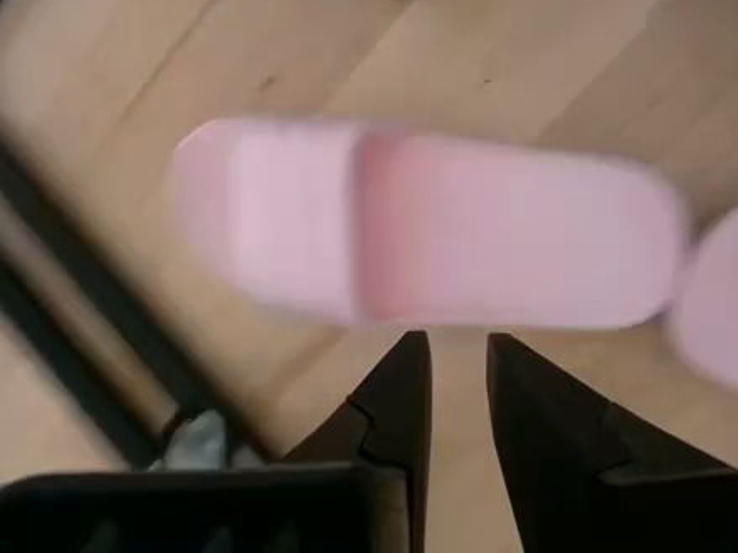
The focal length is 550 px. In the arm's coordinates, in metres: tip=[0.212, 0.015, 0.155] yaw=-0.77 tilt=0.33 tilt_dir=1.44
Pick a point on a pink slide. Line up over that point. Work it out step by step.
Pink slide: pixel (372, 224)
Going straight down, the gripper lands at: (496, 267)
Offset right in the image ≈ -0.065 m
Offset up in the image ≈ 0.022 m
Image right, in the arm's axes = (cos(yaw), sin(yaw)) = (cos(-0.77), sin(-0.77)) = (0.718, -0.696)
Image up, in the arm's axes = (-sin(yaw), cos(yaw)) = (0.696, 0.718)
Move = offset right × image right + offset up × image up = -0.065 × (0.718, -0.696) + 0.022 × (0.696, 0.718) = (-0.031, 0.061) m
New position = tip + move = (0.212, 0.015) + (-0.031, 0.061) = (0.181, 0.076) m
Distance to move = √((-0.031)² + 0.061²) = 0.068 m
Lined up already (within 0.02 m)? 0.068 ≥ 0.02, so no
